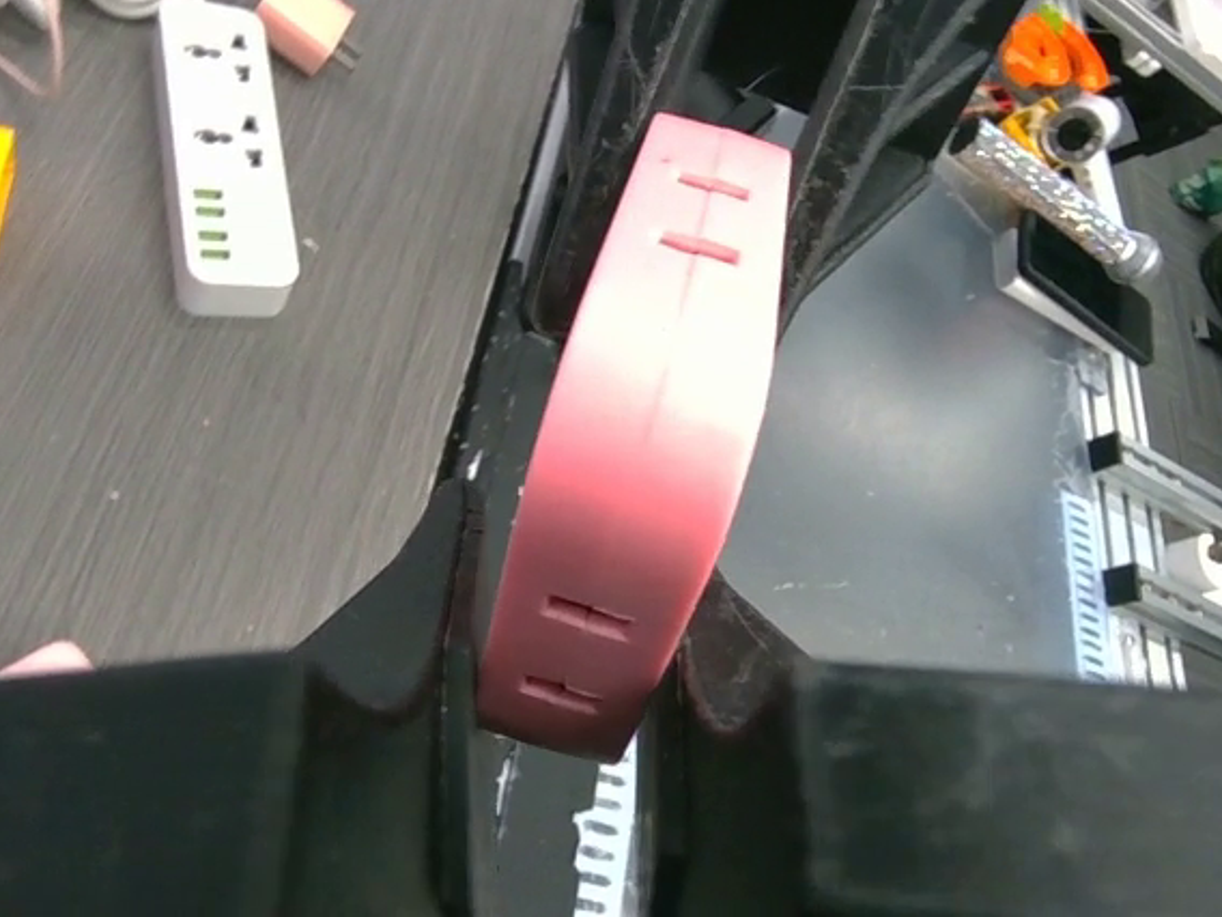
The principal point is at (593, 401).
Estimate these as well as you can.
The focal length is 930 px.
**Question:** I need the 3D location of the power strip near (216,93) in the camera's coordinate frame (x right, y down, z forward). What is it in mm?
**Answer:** [-181, -148, 444]

